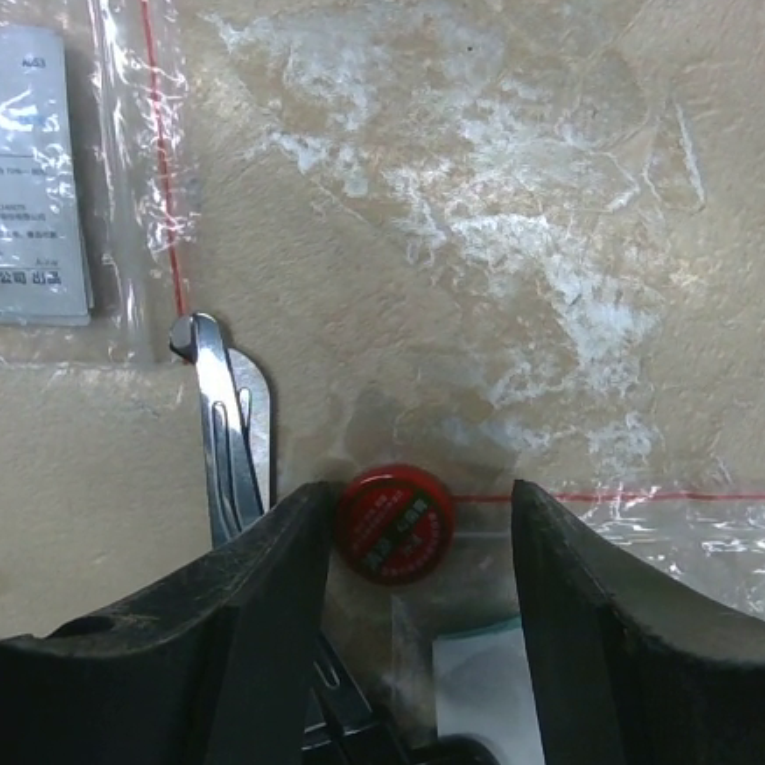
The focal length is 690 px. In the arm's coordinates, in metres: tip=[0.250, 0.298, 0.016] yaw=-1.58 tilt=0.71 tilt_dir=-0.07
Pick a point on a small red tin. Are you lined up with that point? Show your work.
Small red tin: at (396, 522)
Where the gripper would land, going straight down: (417, 498)
Error right in the image ≈ -0.004 m
Error up in the image ≈ -0.005 m
Image right, in the arm's axes = (cos(yaw), sin(yaw)) = (cos(-1.58), sin(-1.58)) = (-0.009, -1.000)
Image up, in the arm's axes = (-sin(yaw), cos(yaw)) = (1.000, -0.009)
Move = error right × image right + error up × image up = -0.004 × (-0.009, -1.000) + (-0.005) × (1.000, -0.009) = (-0.005, 0.004) m
Target = tip + move = (0.250, 0.298) + (-0.005, 0.004) = (0.245, 0.302) m
Distance to move = √((-0.005)² + 0.004²) = 0.006 m
Lined up (within 0.02 m)? 0.006 < 0.02, so yes
